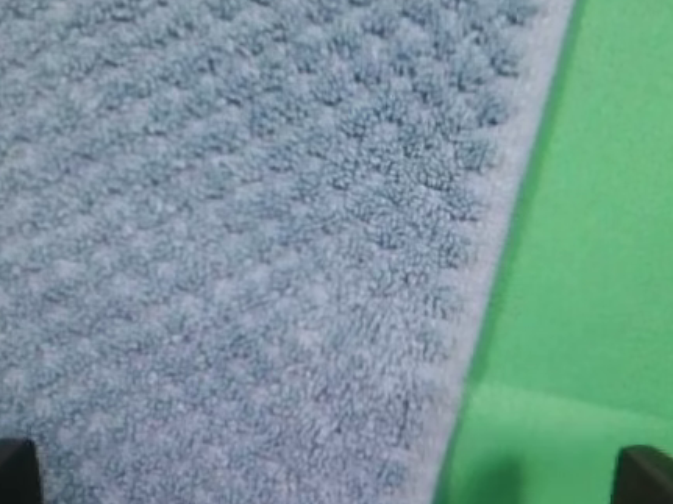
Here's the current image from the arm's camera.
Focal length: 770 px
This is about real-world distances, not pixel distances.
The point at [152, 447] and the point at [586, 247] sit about 96 mm from each other.
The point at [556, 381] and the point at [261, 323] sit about 60 mm from each other.
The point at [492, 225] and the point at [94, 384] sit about 85 mm from each other.
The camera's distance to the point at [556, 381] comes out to 155 mm.
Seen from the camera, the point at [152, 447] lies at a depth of 155 mm.
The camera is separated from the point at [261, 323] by 152 mm.
